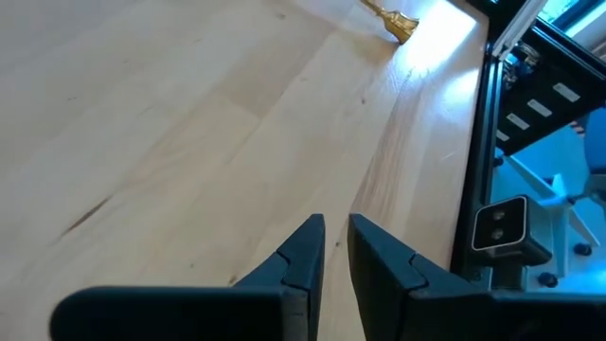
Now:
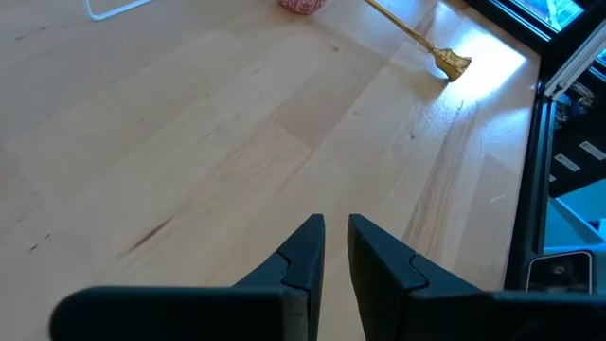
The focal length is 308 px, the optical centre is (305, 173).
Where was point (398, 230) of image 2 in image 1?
[350, 193]
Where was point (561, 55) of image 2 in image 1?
[507, 15]
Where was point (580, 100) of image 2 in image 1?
[527, 60]
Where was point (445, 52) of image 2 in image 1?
[393, 14]
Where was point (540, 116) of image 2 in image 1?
[488, 77]
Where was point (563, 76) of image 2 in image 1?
[508, 35]
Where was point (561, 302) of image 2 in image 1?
on the gripper
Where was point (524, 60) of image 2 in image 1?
[474, 22]
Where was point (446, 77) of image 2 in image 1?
[396, 40]
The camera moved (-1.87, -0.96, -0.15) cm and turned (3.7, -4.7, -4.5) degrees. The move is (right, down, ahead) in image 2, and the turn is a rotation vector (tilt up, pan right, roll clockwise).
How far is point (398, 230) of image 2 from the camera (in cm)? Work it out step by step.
Same point in image 1: (350, 193)
Lens distortion: small
Without the rotation = (350, 193) rotated by (-3.7, 4.7, 4.5) degrees = (374, 218)
Disparity in x = 374 - 398 = -24 px
Pixels from centre = 374 - 305 = 69 px
Depth = (focal length × move right - pixels from centre × move ahead) / disparity = (308 × (-1.87) - 69 × (-0.15)) / (-24) = (-575.96 - (-10.35)) / (-24) = -565.61 / (-24) = 23.6 cm
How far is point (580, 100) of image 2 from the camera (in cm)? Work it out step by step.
Same point in image 1: (527, 60)
Lens distortion: small
Without the rotation = (527, 60) rotated by (-3.7, 4.7, 4.5) degrees = (571, 95)
Disparity in x = 571 - 580 = -9 px, too small to triangulate
Estimated depth ≈ 51.0 cm
